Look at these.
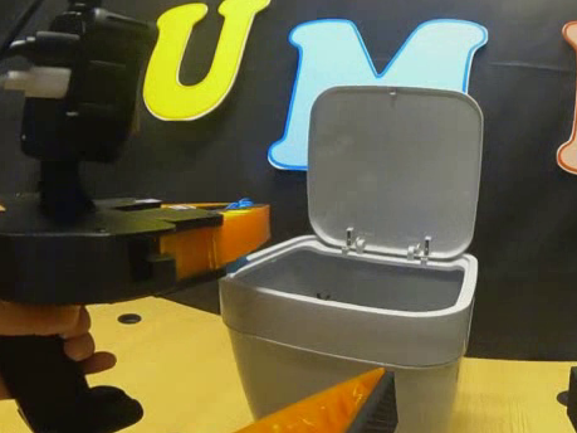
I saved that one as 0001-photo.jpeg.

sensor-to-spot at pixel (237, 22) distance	0.728 m
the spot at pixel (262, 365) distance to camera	0.307 m
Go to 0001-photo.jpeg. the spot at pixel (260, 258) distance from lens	0.385 m
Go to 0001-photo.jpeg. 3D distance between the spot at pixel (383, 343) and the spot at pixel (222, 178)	0.576 m
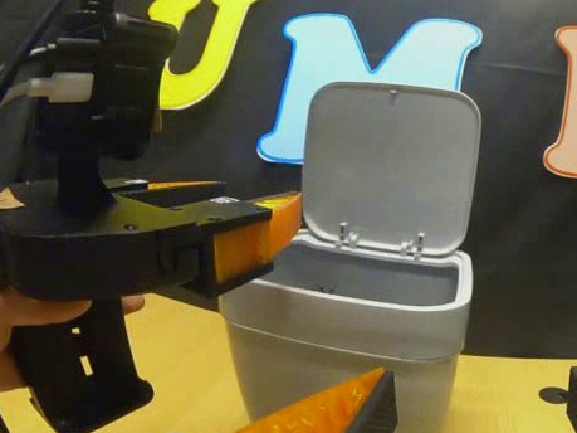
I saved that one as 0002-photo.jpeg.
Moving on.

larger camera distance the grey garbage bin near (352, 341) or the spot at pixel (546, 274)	the spot at pixel (546, 274)
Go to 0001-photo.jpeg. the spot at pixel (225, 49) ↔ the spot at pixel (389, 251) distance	0.566 m
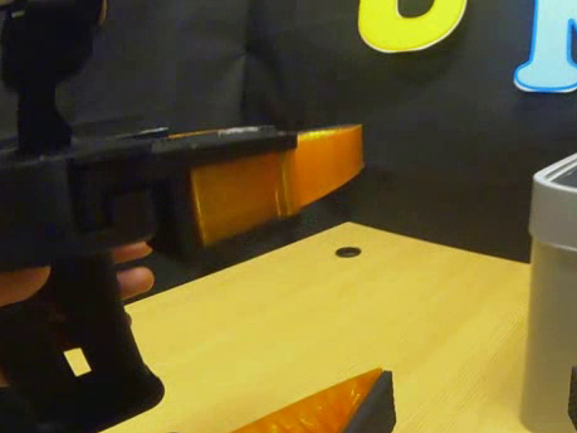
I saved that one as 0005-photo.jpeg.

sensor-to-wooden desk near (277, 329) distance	0.577 m
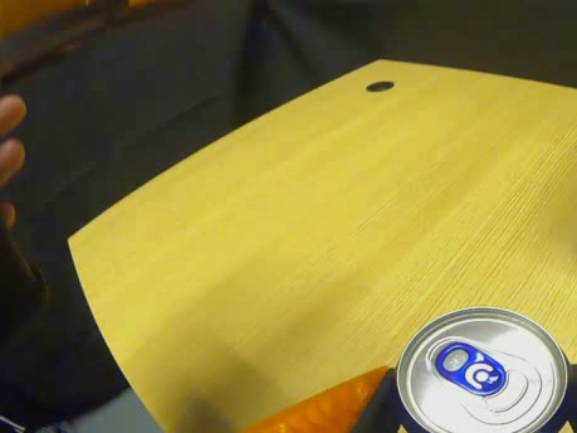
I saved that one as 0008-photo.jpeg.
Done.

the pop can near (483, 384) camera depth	0.113 m
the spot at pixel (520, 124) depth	0.462 m
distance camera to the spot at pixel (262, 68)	0.980 m
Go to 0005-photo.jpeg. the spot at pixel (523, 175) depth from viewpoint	0.578 m
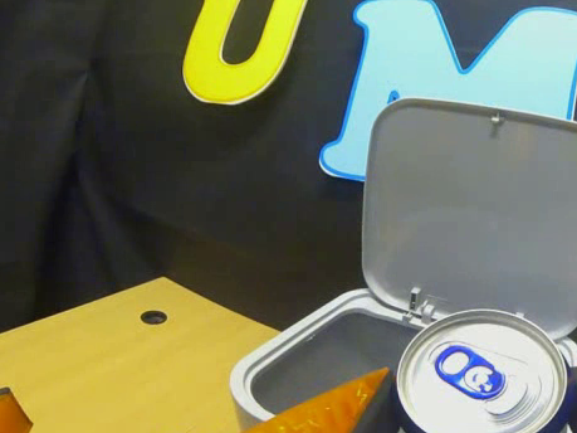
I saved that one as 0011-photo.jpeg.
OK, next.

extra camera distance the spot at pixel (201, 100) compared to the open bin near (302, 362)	0.424 m
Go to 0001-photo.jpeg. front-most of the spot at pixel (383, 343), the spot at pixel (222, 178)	the spot at pixel (383, 343)
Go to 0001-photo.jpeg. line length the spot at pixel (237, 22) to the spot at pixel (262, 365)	0.704 m
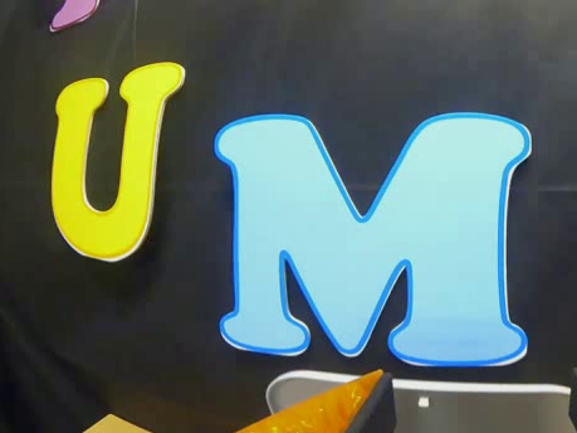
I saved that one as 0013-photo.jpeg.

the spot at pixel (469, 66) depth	0.352 m
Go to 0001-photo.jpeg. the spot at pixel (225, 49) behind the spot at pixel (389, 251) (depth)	0.299 m
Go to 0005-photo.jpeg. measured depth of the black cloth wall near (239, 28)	1.081 m
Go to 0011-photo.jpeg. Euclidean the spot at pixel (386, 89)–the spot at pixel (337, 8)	0.186 m
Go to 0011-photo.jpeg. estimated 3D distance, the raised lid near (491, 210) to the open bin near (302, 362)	0.189 m
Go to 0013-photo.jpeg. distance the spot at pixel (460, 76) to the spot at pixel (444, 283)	0.240 m
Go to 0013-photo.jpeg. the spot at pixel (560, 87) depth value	0.314 m
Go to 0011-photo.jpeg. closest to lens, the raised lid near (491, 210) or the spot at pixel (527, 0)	the raised lid near (491, 210)
